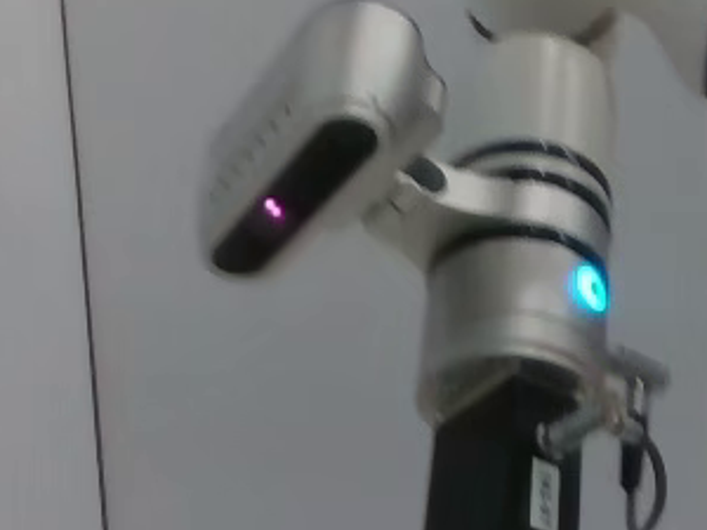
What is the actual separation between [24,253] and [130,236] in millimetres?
85

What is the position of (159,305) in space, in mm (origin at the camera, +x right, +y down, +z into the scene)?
(-122, 26, 912)

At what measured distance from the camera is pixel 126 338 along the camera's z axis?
915mm

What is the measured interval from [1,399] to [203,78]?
23.8 cm

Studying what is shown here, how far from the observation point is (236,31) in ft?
2.965

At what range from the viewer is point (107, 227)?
3.008 ft

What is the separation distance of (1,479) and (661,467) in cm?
38.2

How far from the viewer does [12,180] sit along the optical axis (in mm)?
841

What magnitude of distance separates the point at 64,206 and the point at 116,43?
10.7 centimetres

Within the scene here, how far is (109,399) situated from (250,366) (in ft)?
0.308

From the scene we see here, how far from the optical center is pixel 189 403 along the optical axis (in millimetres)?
908

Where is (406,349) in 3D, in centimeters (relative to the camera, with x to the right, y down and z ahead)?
(3.3, 5.3, 88.7)

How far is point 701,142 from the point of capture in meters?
0.875

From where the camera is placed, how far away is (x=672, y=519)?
867 millimetres

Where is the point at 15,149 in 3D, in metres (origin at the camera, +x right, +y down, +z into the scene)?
(-0.194, -0.066, 0.847)

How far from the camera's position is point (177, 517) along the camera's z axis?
908mm

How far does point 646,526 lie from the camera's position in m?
0.860

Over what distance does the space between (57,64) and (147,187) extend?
9.2 cm
